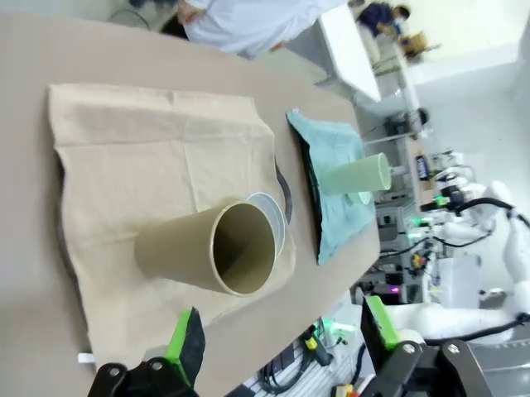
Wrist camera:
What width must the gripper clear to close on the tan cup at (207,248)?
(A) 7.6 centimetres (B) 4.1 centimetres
A
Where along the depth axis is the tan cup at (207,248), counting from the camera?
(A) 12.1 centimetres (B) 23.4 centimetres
B
